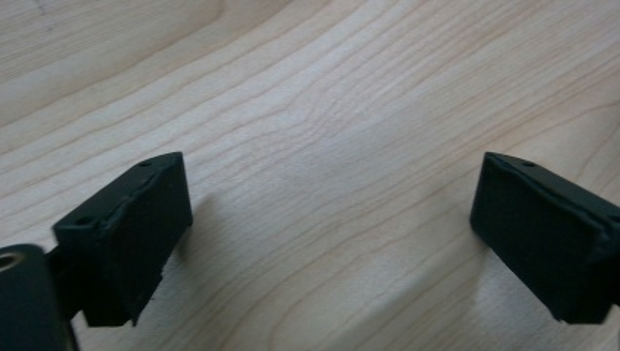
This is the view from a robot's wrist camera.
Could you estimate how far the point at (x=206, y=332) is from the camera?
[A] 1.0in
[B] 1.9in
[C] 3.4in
C
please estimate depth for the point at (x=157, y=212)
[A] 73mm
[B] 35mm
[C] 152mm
A
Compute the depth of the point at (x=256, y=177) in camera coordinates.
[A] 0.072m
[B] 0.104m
B
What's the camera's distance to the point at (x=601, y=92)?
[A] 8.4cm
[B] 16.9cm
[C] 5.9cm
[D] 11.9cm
D
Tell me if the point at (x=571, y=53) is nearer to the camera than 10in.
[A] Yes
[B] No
A
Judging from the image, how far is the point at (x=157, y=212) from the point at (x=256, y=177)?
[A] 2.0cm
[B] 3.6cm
B
